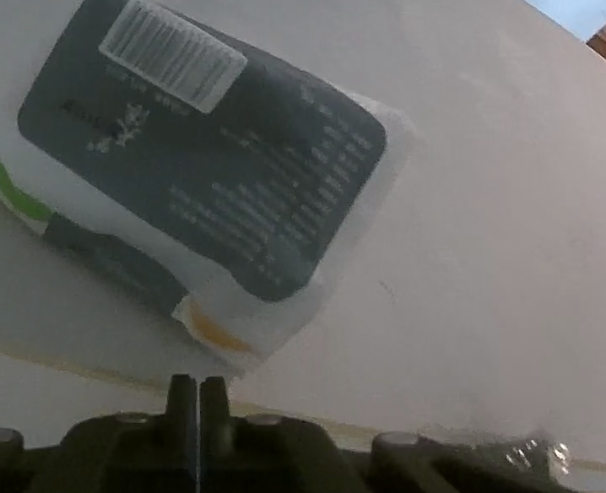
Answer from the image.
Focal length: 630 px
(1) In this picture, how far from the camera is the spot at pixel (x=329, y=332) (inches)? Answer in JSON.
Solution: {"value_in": 8.4}
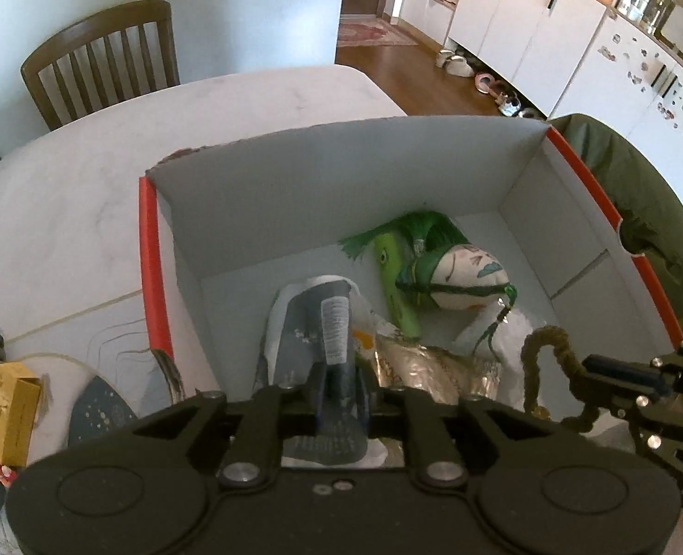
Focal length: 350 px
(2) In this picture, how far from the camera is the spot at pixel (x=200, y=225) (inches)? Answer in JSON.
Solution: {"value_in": 7.6}
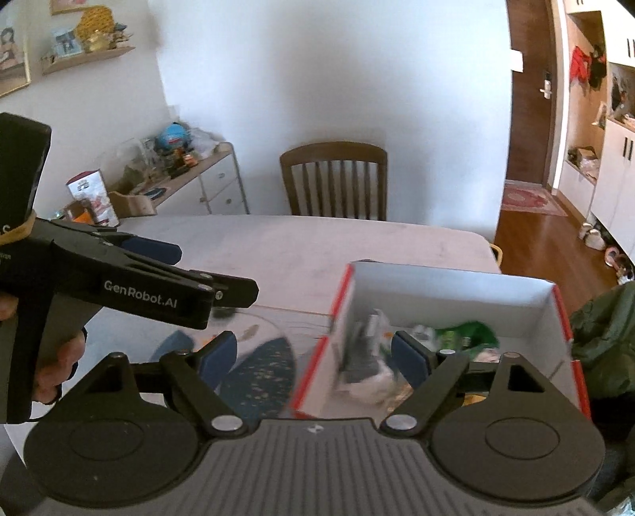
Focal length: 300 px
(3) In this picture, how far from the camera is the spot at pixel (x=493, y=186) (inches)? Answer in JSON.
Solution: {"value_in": 45.1}
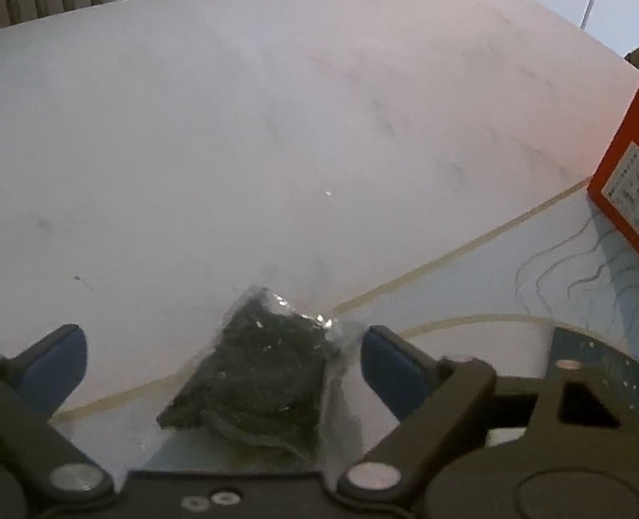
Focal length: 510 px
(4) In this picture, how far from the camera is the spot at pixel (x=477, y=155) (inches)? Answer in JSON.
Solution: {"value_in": 10.8}
